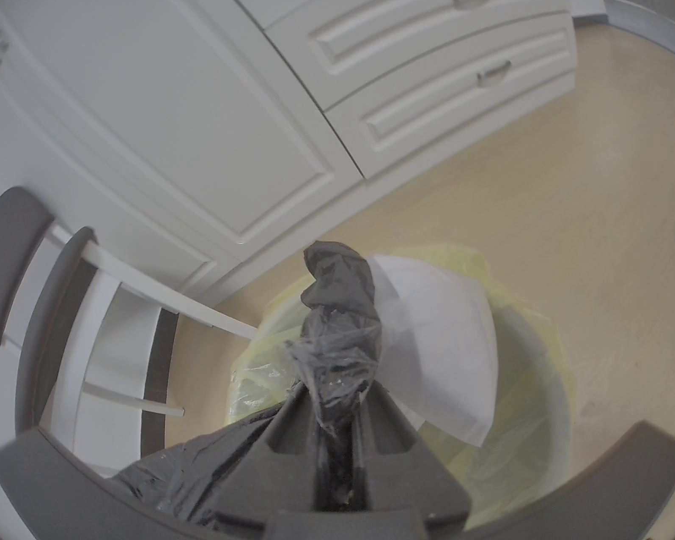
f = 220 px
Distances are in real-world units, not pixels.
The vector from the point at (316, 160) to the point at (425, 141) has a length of 256 mm.
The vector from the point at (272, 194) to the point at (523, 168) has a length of 566 mm.
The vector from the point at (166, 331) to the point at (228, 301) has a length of 413 mm.
